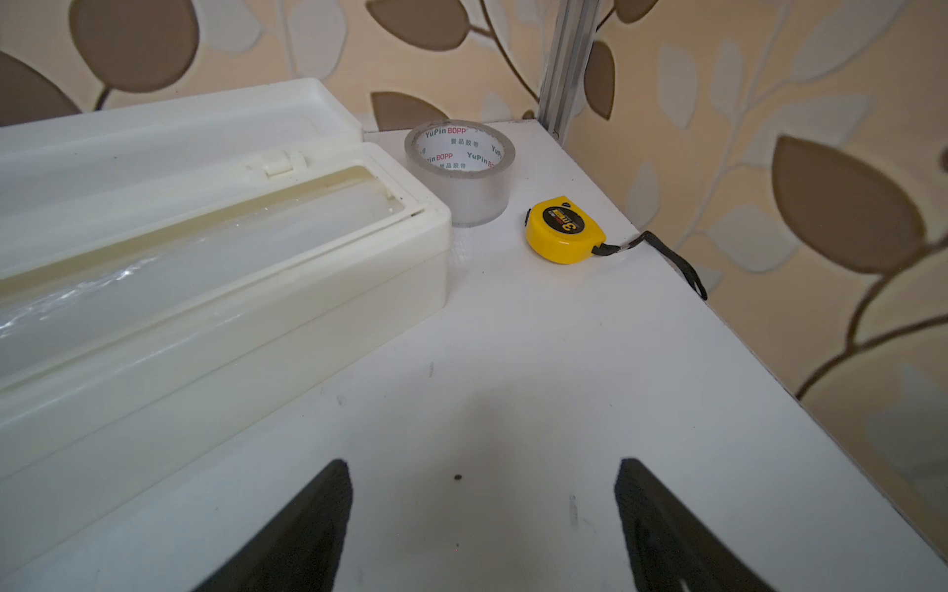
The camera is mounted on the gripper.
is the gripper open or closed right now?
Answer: it's open
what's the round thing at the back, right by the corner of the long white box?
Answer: a roll of packing tape
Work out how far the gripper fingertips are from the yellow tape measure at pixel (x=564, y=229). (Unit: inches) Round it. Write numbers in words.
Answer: Nine inches
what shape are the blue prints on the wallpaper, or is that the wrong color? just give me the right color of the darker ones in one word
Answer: brown
